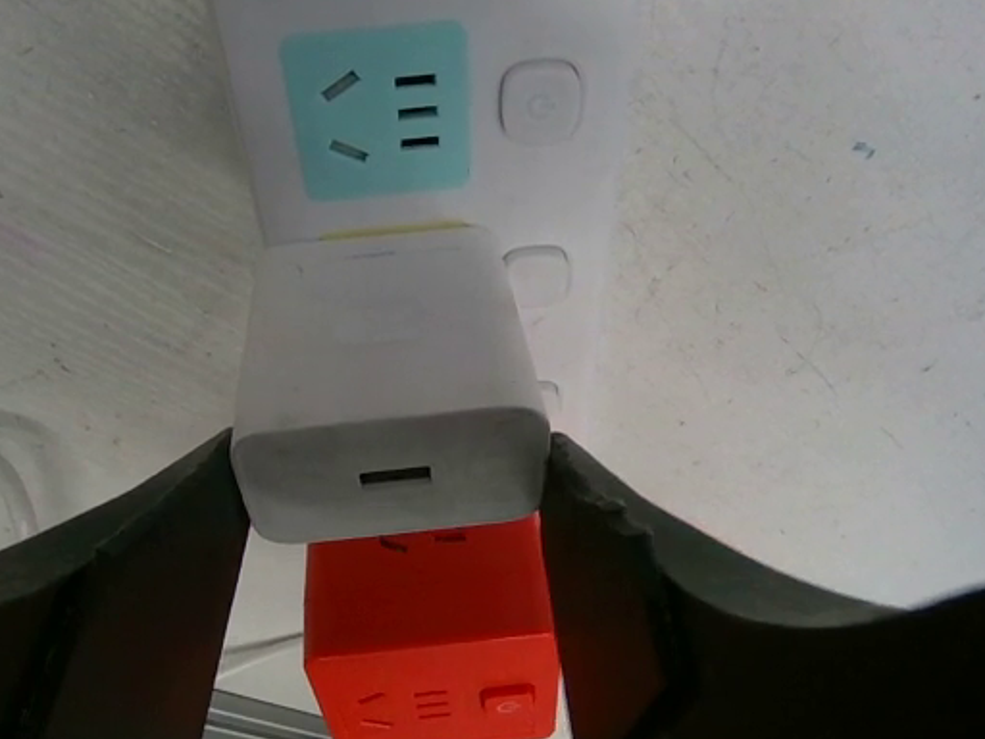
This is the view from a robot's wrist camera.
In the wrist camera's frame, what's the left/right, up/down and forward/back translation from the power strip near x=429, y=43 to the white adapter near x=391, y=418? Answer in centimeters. 0.6 cm to the left, then 6.7 cm down, then 1.2 cm back
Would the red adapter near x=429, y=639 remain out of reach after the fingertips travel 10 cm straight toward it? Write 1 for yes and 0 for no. 0
